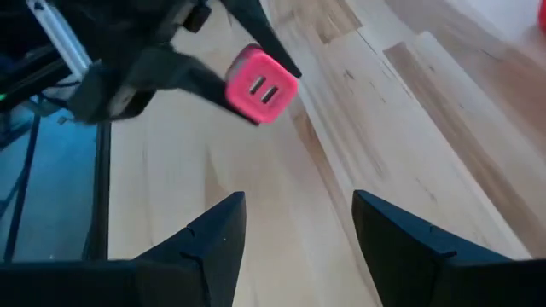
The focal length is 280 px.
Homework: in the wrist camera image, how far above or below the gripper axis is the red-pink charger near x=262, y=84? Tell me briefly. Answer: A correction of 3.7 cm up.
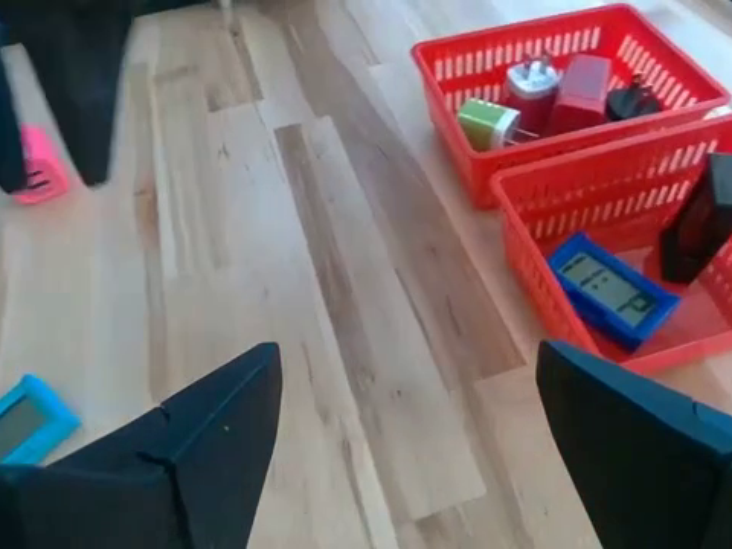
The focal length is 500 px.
Homework: in the wrist camera image, how far above or below the gripper axis is the pale pink plug near x=43, y=165? Tell me briefly. Answer: A correction of 0.8 cm up.
